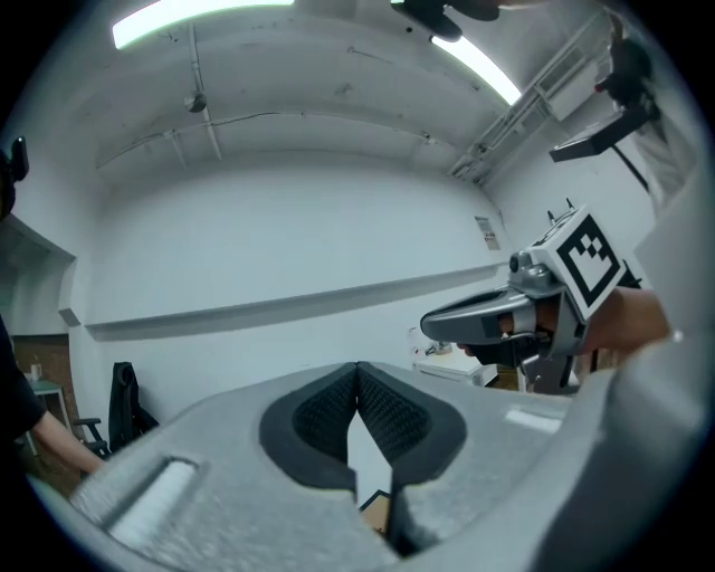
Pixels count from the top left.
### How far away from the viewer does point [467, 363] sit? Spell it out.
Ninety-three centimetres

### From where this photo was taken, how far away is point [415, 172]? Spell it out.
One hundred ninety-four centimetres

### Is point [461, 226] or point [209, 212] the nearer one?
Point [209, 212]

